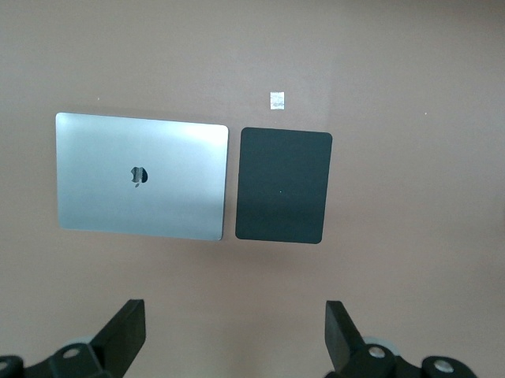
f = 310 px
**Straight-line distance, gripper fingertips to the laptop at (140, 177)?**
43.8 centimeters

